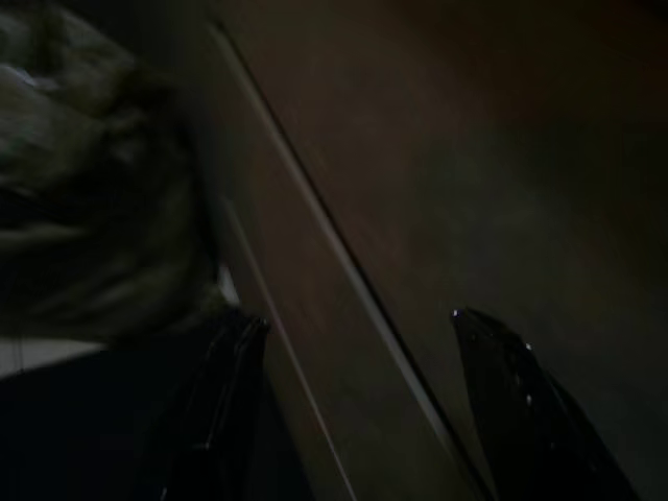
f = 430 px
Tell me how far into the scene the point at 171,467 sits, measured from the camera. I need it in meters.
0.064
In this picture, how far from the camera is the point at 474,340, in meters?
0.098
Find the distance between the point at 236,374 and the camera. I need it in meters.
0.083
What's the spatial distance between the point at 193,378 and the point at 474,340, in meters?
0.062
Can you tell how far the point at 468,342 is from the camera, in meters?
0.102
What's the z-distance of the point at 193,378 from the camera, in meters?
0.084
